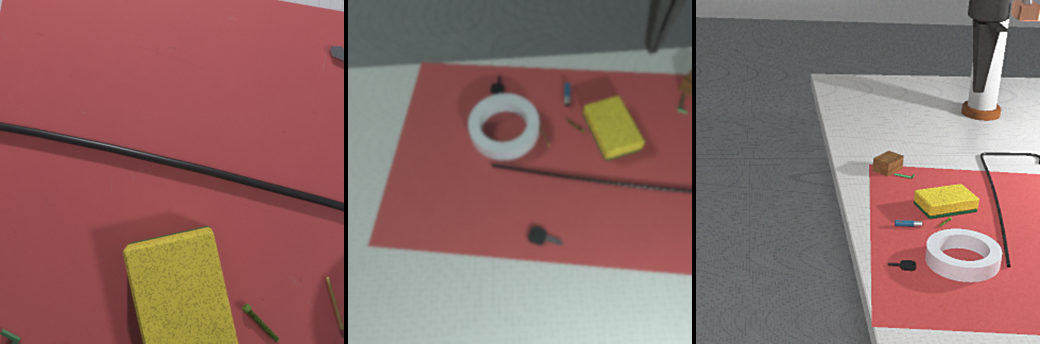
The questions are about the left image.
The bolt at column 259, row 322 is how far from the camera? 12.5 inches.
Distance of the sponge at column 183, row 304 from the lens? 11.7 inches.
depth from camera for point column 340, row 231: 12.6 inches.
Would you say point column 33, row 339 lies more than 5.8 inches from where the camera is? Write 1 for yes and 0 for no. 1
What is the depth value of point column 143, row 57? 12.8 inches.
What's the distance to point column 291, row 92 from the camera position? 12.7 inches.
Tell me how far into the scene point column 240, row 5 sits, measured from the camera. 12.7 inches.
